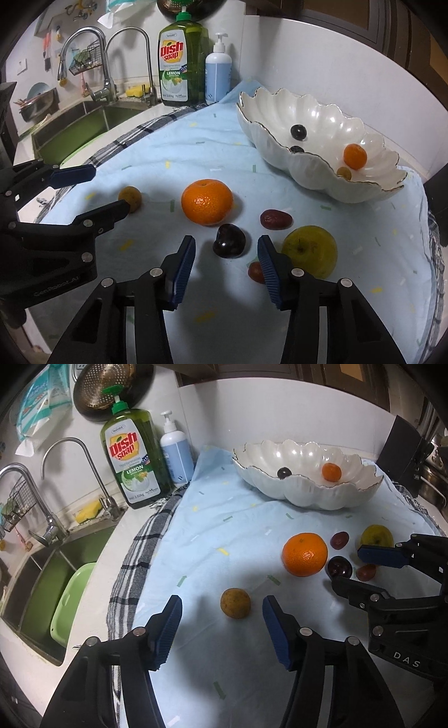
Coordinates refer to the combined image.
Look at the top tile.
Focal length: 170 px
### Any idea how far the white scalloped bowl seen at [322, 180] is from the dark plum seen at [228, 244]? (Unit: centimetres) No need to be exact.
roughly 10 centimeters

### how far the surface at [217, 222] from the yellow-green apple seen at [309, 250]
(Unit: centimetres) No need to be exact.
roughly 8 centimeters

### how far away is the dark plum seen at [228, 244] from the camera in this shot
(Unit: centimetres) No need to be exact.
roughly 13 centimeters

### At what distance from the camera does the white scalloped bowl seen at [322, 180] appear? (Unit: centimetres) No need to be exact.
roughly 14 centimeters

